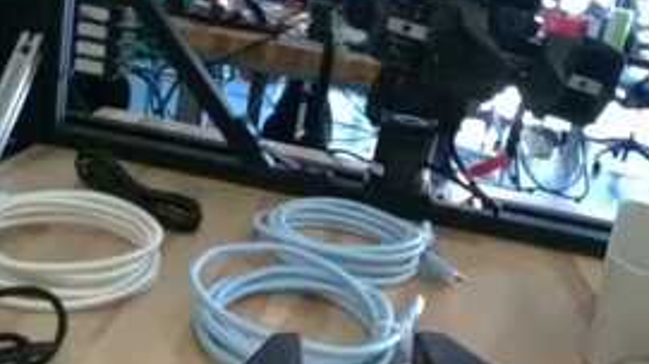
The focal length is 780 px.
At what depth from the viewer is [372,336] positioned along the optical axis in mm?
509

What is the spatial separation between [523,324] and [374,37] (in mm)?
243

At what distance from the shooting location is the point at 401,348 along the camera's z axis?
506mm

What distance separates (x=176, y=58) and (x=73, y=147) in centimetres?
13.8

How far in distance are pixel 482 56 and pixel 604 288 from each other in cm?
18.9

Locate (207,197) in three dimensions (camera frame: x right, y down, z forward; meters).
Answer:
(-0.108, 0.015, 0.717)

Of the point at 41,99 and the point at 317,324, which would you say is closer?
the point at 317,324

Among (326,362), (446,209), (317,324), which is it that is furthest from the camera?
(446,209)

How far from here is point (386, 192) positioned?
77.7 centimetres

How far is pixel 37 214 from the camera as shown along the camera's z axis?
58.9 cm

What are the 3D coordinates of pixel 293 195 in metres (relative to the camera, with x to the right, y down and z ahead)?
(-0.031, 0.014, 0.774)

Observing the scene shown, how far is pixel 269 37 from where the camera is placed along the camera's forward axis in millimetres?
1870

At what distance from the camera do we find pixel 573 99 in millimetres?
579

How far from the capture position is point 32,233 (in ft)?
1.868

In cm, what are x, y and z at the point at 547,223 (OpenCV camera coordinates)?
(21.7, 4.2, 77.3)

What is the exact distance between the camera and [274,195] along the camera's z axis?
2.494ft

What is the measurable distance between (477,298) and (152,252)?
0.831 ft

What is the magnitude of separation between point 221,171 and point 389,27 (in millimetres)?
260

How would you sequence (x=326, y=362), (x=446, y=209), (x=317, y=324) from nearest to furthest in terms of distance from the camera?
(x=326, y=362) < (x=317, y=324) < (x=446, y=209)

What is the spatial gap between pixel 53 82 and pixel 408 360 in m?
0.466

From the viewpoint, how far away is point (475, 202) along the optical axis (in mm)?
785
